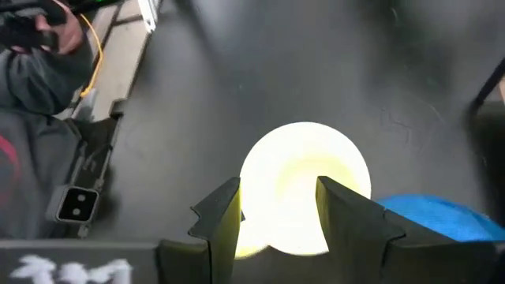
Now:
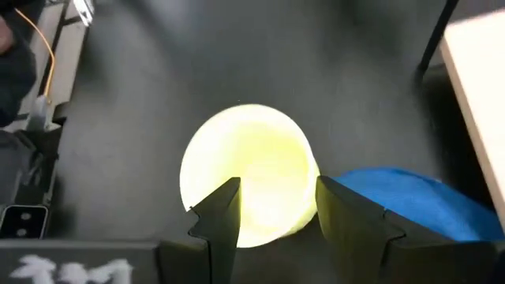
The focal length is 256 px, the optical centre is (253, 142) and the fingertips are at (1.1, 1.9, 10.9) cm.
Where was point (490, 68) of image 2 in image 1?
out of view
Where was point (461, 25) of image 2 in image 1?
out of view
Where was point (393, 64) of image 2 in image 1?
[445, 97]
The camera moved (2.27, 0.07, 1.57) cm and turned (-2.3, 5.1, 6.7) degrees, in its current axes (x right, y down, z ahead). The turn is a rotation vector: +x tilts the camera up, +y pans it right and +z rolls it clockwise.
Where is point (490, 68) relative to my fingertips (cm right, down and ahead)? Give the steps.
In image 1: out of view, so can't triangulate
Depth ≈ 16.5 cm
Right of the camera ≈ 15.4 cm
Down from the camera ≈ -4.9 cm
Offset = (right, down, depth) - fingertips = (15.4, -4.9, 16.5) - (1.1, 1.9, 10.9) = (14.3, -6.8, 5.6) cm
Would closing now pinch that exact spot? no
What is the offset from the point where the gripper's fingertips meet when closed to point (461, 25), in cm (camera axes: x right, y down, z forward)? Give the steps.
In image 1: out of view, so can't triangulate
Depth ≈ 17.7 cm
Right of the camera ≈ 14.5 cm
Down from the camera ≈ -8.2 cm
Offset = (right, down, depth) - fingertips = (14.5, -8.2, 17.7) - (1.1, 1.9, 10.9) = (13.4, -10.1, 6.8) cm
Would closing now pinch that exact spot? no
